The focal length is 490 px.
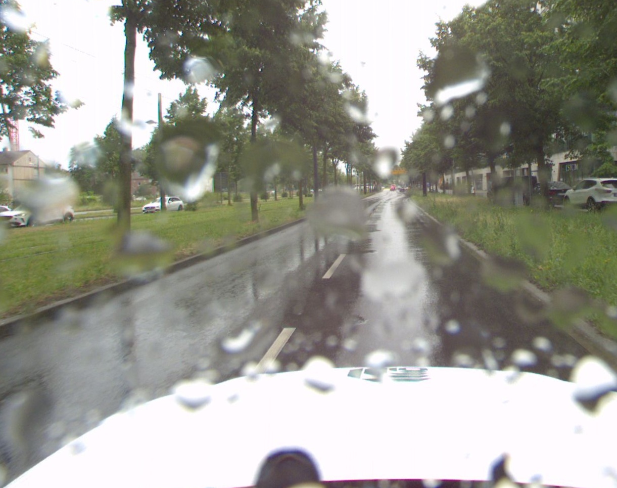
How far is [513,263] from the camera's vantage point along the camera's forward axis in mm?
8055

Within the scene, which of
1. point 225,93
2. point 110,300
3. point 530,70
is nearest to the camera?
point 110,300

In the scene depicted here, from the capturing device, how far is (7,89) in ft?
77.9

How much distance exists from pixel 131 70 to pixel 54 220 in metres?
21.4

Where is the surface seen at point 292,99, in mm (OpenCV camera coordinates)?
(-540, -6049, 20401)

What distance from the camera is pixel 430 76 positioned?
58.6 feet

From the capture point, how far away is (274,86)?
1868 centimetres

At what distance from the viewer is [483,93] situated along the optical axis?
61.8ft

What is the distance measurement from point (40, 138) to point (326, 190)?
68.8 ft

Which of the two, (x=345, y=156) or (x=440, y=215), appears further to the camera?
(x=345, y=156)

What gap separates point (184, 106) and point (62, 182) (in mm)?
12608

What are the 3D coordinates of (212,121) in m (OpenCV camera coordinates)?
(-7.52, -9.96, 40.64)

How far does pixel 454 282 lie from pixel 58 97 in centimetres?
2320

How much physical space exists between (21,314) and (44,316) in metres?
0.23

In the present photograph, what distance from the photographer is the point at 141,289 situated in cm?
840

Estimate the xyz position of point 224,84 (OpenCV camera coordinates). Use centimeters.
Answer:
(-320, -629, 1955)

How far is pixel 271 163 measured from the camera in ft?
226

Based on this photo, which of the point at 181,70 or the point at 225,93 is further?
the point at 225,93

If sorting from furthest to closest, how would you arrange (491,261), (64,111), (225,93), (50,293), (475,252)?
(64,111) > (225,93) > (475,252) > (491,261) > (50,293)

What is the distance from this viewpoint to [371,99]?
38742mm

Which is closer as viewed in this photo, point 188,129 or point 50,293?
point 50,293

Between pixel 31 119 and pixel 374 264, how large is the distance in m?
21.2

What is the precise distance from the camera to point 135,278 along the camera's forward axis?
8.58 m
